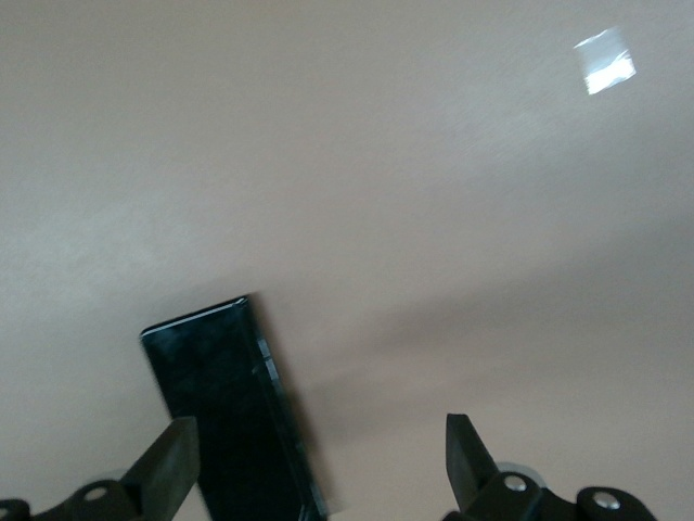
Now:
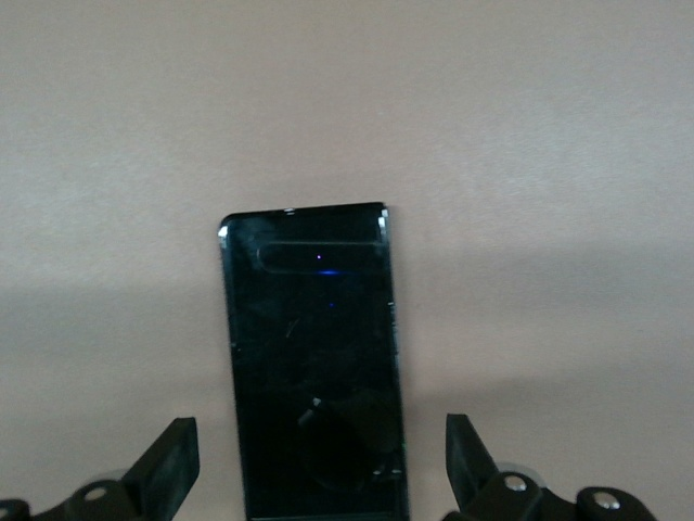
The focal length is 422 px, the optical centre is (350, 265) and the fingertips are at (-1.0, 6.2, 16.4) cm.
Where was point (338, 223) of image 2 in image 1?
[216, 318]
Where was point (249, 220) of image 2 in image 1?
[158, 330]
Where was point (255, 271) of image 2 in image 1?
[170, 363]
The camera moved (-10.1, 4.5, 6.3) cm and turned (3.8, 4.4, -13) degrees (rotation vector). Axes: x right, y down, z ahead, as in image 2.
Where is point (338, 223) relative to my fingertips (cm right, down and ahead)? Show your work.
Same point in image 1: (216, 318)
Lens distortion: small
Corrected for the turn = (216, 318) rotated by (-3.8, -4.4, 13) degrees = (166, 312)
Disparity in x = 166 − 338 = -172 px
Pixels from centre = 166 − 350 = -184 px
Depth = (focal length × move right − pixels from centre × move ahead) / disparity = (422 × (-10.1) − (-184) × 6.3) / (-172) = (-4262.2 − (-1159.2)) / (-172) = -3103 / (-172) = 18.0 cm
Right of the camera = (x − centre x) × depth / focal length = (338 − 350) × 18.0 / 422 = -0.5 cm
Down from the camera = (y − centre y) × depth / focal length = (223 − 265) × 18.0 / 422 = -1.8 cm
Offset = (right, down, depth) − fingertips = (-0.5, -1.8, 18.0) − (-1.0, 6.2, 16.4) = (0.5, -8.0, 1.6) cm
Between the fingers? no
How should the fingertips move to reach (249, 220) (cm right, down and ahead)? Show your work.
Same point in image 1: (158, 330)
Lens distortion: small
Corrected for the turn = (158, 330) rotated by (-3.8, -4.4, 13) degrees = (102, 311)
Disparity in x = 102 − 249 = -147 px
Pixels from centre = 102 − 350 = -248 px
Depth = (focal length × move right − pixels from centre × move ahead) / disparity = (422 × (-10.1) − (-248) × 6.3) / (-147) = (-4262.2 − (-1562.4)) / (-147) = -2699.8 / (-147) = 18.4 cm
Right of the camera = (x − centre x) × depth / focal length = (249 − 350) × 18.4 / 422 = -4.4 cm
Down from the camera = (y − centre y) × depth / focal length = (220 − 265) × 18.4 / 422 = -2.0 cm
Offset = (right, down, depth) − fingertips = (-4.4, -2.0, 18.4) − (-1.0, 6.2, 16.4) = (-3.4, -8.2, 2.0) cm
Between the fingers? no
